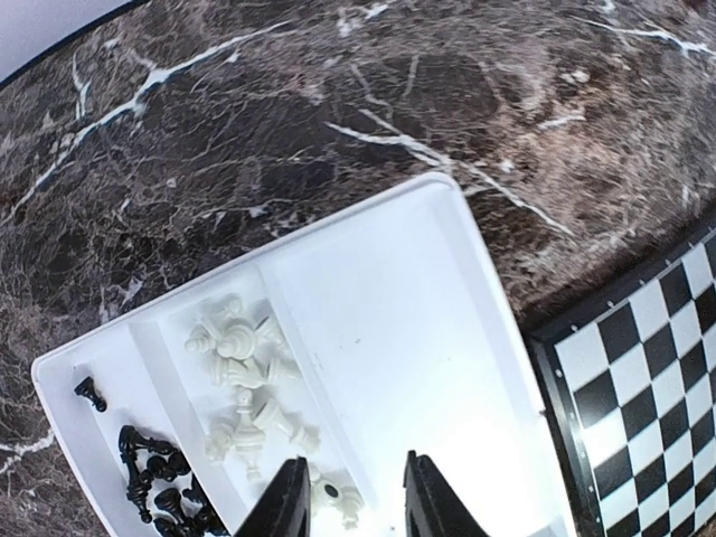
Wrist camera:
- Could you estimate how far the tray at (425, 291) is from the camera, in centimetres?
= 21.4
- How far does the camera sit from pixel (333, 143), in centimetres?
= 22.2
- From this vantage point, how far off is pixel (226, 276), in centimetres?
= 18.4
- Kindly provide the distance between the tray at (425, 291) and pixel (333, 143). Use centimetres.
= 10.2
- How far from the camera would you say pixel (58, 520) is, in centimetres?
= 20.8
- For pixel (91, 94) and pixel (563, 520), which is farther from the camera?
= pixel (91, 94)
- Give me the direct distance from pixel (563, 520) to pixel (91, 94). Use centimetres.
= 43.1
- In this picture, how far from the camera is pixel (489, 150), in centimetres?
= 22.2
